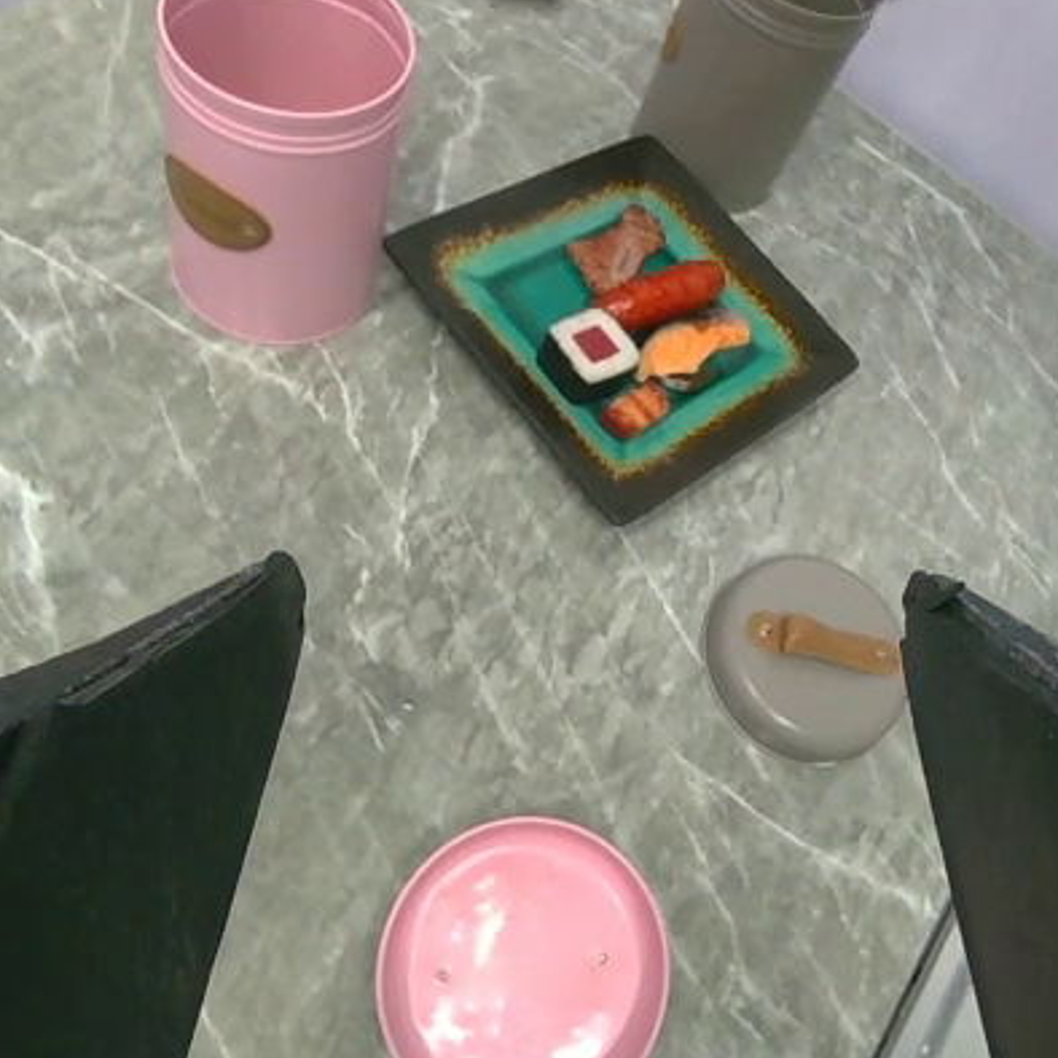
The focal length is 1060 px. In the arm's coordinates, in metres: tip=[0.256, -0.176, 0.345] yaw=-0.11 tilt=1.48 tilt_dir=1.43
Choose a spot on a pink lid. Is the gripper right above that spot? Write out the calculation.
Pink lid: pixel (522, 968)
Spot straight below the gripper: (369, 955)
Error right in the picture ≈ 0.060 m
Error up in the picture ≈ -0.002 m
Picture right, in the arm's axes = (cos(yaw), sin(yaw)) = (cos(-0.11), sin(-0.11)) = (0.994, -0.110)
Picture up, in the arm's axes = (-sin(yaw), cos(yaw)) = (0.110, 0.994)
Move = error right · picture right + error up · picture up = 0.060 · (0.994, -0.110) + (-0.002) · (0.110, 0.994) = (0.059, -0.009) m
Goal = tip + move = (0.256, -0.176) + (0.059, -0.009) = (0.315, -0.185) m
Distance to move = √(0.059² + (-0.009)²) = 0.060 m
Lined up (within 0.02 m)? 0.060 ≥ 0.02, so no
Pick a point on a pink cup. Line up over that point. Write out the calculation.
Pink cup: pixel (283, 57)
Spot straight below the gripper: (369, 955)
Error right in the picture ≈ -0.111 m
Error up in the picture ≈ 0.368 m
Picture right, in the arm's axes = (cos(yaw), sin(yaw)) = (cos(-0.11), sin(-0.11)) = (0.994, -0.110)
Picture up, in the arm's axes = (-sin(yaw), cos(yaw)) = (0.110, 0.994)
Move = error right · picture right + error up · picture up = -0.111 · (0.994, -0.110) + 0.368 · (0.110, 0.994) = (-0.070, 0.378) m
Goal = tip + move = (0.256, -0.176) + (-0.070, 0.378) = (0.186, 0.202) m
Distance to move = √((-0.070)² + 0.378²) = 0.384 m
Lined up already (within 0.02 m)? 0.384 ≥ 0.02, so no
